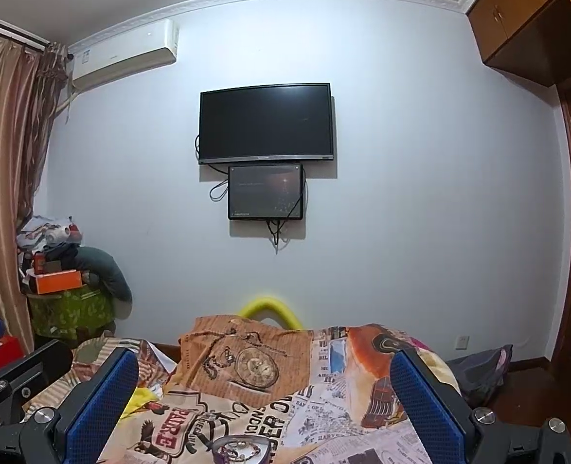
So how far away from us is the heart-shaped box near 240,458 in this picture? A rough figure will do. Answer: 0.4 m
Distance, the heart-shaped box near 240,458 to the spot at 157,211? A rough figure will do. Answer: 1.6 m
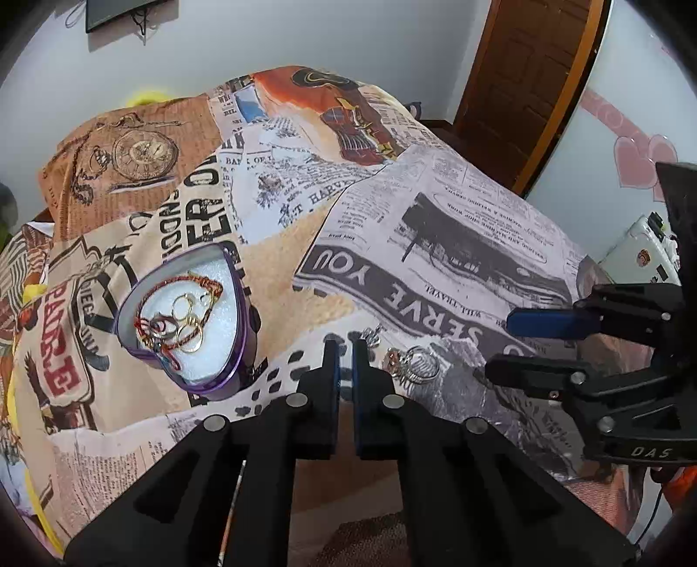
So how far away from us is the newspaper-print sheet near 436,244 in this picture? A rough figure will do. Answer: 0.2 m
Distance, the newspaper-print sheet near 436,244 to the small charm near 410,362? A rough figure will do. Answer: 0.1 m
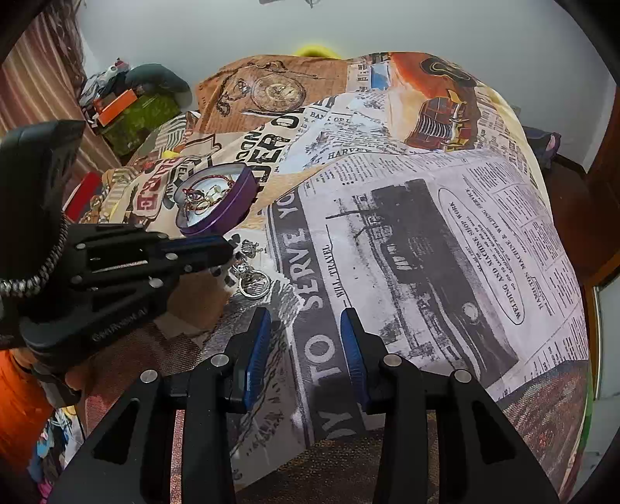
So how far away from us is the green bag near 136,116 in this picture? A rough figure will do. Answer: 1.0 m
Distance, the spot at 279,415 to the green bag near 136,116? A rough figure will do. Answer: 1.7 m
